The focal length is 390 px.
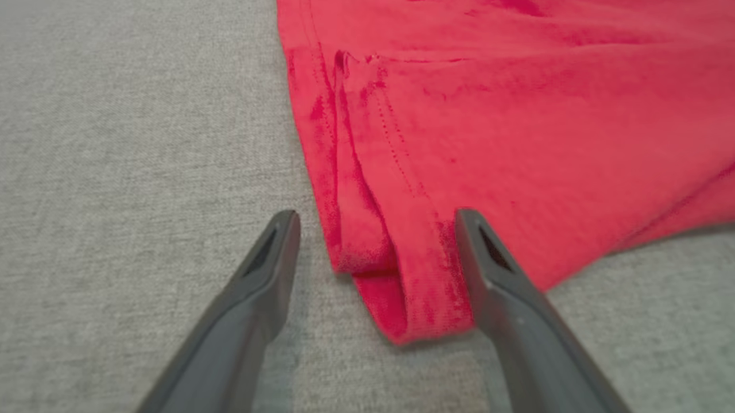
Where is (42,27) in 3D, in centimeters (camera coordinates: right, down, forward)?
(-17.8, -9.8, 21.3)

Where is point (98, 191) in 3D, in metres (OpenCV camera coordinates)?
(-0.088, -0.005, 0.131)

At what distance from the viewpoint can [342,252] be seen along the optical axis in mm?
106

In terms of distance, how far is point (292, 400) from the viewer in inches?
3.66

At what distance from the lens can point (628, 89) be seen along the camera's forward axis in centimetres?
14.3

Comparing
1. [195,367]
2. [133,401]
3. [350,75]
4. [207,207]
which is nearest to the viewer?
[195,367]

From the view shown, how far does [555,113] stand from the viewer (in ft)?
0.459

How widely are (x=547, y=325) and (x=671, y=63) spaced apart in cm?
14.3

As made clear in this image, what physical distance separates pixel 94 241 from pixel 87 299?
2.0cm

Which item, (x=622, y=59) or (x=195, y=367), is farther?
(x=622, y=59)

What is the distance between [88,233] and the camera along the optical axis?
122 mm

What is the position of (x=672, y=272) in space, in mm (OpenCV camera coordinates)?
(87, 19, 106)

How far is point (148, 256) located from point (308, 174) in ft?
0.174

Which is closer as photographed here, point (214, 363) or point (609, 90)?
point (214, 363)

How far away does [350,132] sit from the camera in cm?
13.2

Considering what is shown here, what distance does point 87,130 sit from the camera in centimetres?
15.1

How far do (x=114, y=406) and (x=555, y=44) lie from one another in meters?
0.201

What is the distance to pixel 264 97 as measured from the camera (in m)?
0.157

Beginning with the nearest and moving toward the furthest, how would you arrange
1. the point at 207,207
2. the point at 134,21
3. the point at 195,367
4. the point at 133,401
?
1. the point at 195,367
2. the point at 133,401
3. the point at 207,207
4. the point at 134,21

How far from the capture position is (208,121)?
15.0 centimetres

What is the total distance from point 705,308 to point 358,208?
99mm

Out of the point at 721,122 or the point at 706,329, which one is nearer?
the point at 706,329

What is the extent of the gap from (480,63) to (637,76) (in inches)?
2.44
